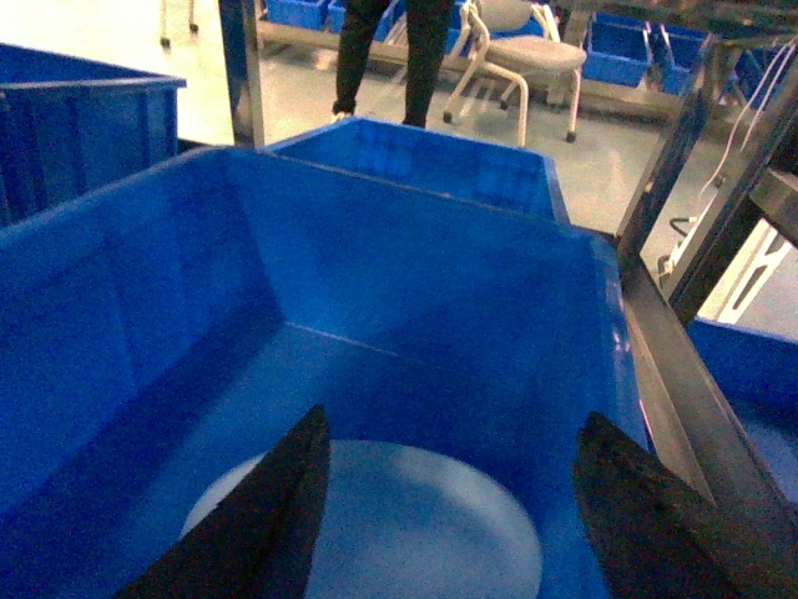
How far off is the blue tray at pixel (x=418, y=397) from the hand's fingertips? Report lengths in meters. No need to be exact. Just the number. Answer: 0.34
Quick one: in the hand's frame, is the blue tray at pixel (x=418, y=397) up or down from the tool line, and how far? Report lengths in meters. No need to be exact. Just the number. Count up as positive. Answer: -0.21
